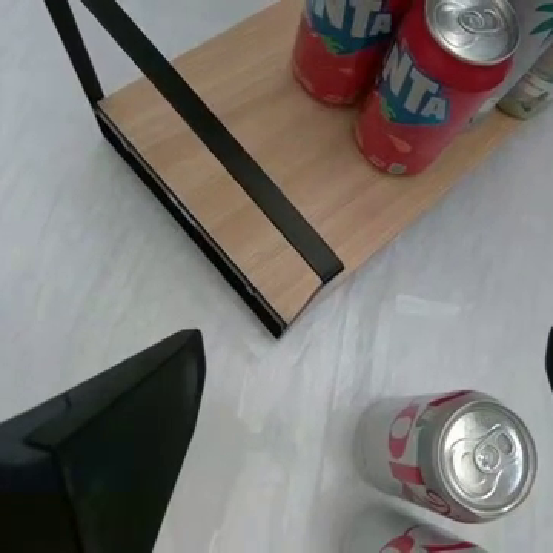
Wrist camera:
> How far away does the silver-and-red cola can seen at x=469, y=453 sit from the point where this was shot, in cm? Just the number.
24.6
> For my lab report, what is the width of the silver-and-red cola can seen at x=469, y=453, in cm? Just the number.
6.8
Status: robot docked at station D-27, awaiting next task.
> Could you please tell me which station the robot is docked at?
Station D-27
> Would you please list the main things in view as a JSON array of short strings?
["red Fanta cans", "silver-and-red cans", "wooden shelf with black metal frame", "black gripper finger"]
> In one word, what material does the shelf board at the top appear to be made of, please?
Wood
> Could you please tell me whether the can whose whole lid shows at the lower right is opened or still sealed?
Still sealed
